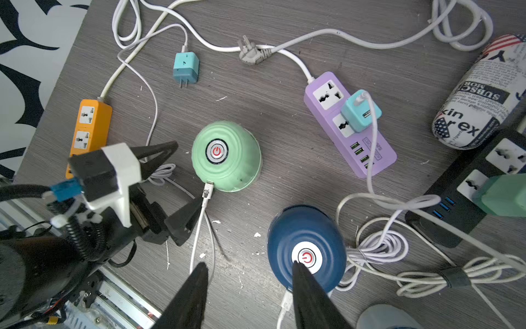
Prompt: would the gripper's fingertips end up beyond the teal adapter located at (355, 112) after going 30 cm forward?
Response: Yes

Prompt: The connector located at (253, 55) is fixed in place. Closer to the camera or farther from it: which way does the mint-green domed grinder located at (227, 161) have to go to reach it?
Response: Farther

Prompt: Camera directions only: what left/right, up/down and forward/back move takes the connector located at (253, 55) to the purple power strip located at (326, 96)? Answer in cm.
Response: 11.3 cm to the right, then 8.0 cm down, then 3.8 cm back

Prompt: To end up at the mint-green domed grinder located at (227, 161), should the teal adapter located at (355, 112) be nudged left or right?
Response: Left

